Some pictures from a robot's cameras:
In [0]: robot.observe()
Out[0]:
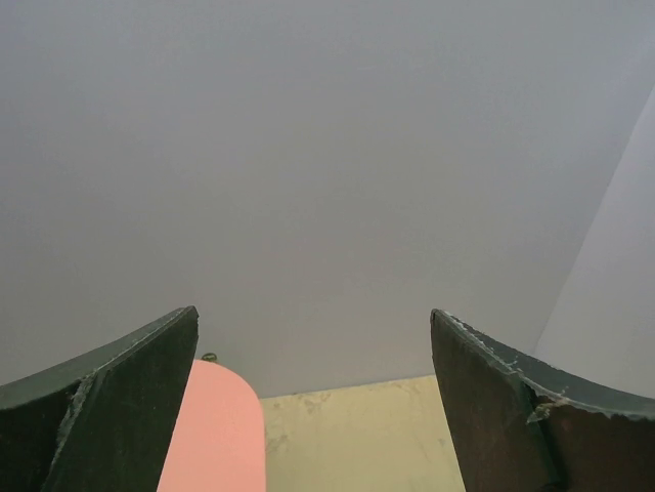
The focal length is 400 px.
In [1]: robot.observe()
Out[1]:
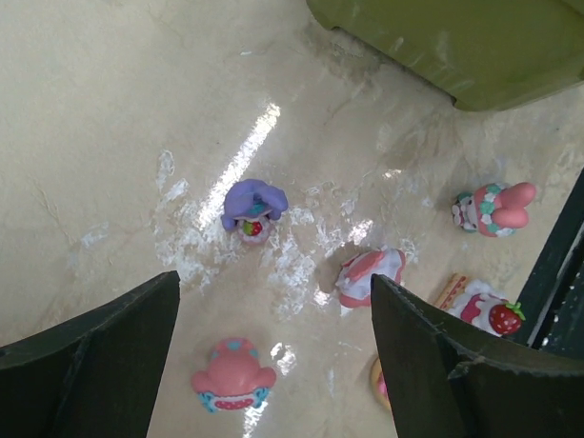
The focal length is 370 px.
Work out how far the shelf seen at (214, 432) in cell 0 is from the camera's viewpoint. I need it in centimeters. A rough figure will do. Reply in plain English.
37cm, roughly.
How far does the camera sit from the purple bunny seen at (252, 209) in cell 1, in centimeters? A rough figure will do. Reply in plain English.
Its depth is about 25cm.
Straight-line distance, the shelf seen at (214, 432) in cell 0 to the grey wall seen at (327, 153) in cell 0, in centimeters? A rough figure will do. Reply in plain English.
Around 45cm, point to point.
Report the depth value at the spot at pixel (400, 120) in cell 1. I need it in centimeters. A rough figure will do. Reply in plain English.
I'd say 33cm.
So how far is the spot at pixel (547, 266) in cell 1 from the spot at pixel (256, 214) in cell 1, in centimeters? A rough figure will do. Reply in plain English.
I'd say 28cm.
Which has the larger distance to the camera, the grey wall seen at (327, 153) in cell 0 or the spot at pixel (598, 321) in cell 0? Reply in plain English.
The spot at pixel (598, 321) in cell 0 is more distant.
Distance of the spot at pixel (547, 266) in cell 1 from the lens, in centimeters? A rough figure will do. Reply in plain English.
Roughly 35cm from the viewpoint.
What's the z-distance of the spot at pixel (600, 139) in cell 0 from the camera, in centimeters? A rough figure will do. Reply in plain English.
It's about 82cm away.
